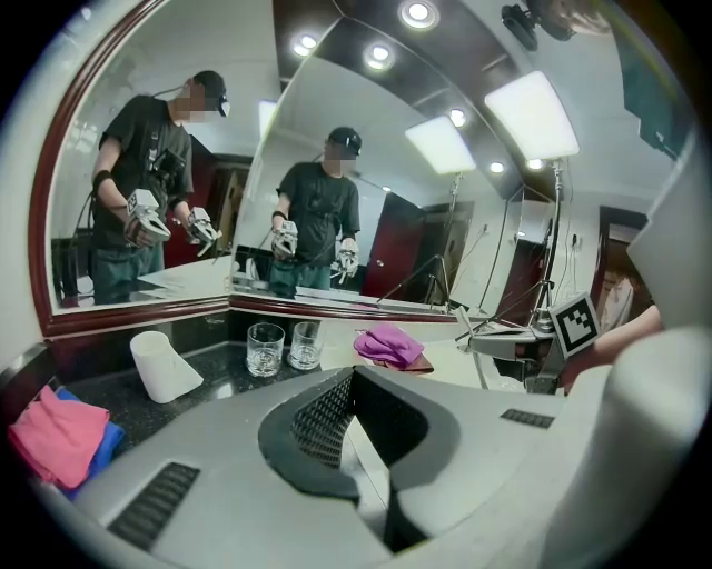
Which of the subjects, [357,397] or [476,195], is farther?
[476,195]

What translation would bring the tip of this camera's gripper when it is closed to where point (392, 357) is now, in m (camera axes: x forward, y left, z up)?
(0.275, -0.089, -0.135)

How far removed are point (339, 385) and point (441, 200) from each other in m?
2.606

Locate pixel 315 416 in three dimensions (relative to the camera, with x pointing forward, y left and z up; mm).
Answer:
(62, 17, -61)

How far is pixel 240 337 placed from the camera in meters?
0.369

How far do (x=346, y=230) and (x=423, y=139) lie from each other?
73.8 cm

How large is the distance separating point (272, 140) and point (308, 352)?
1987 mm

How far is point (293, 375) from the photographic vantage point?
335mm

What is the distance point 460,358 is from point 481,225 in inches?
57.39

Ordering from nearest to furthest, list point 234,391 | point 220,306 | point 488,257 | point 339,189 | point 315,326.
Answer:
point 234,391, point 220,306, point 315,326, point 339,189, point 488,257

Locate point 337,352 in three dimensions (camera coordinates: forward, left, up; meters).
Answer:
(0.465, 0.044, -0.211)

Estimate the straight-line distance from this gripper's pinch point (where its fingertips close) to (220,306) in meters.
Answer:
0.370

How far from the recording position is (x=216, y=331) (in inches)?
12.67

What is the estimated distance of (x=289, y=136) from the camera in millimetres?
1376

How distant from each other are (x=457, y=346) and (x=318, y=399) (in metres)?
0.874

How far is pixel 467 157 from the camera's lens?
74.1 centimetres

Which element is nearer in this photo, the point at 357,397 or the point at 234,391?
the point at 357,397

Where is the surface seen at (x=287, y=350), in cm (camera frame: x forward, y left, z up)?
(40.7, 17.2, -18.5)

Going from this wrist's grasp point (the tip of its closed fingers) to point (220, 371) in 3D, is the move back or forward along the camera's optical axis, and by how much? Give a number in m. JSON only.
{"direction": "forward", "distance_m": 0.156}

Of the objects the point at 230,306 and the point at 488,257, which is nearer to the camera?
the point at 230,306

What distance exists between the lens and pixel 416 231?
2.159 meters

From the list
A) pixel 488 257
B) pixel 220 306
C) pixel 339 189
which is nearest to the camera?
pixel 220 306

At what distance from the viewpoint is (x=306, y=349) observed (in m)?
0.360

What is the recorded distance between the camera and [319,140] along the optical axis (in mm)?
1482

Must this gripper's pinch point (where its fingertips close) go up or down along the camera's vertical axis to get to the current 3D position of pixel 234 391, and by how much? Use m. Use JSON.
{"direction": "down", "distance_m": 0.153}

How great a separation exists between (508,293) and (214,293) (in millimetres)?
1886

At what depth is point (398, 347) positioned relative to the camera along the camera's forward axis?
395mm
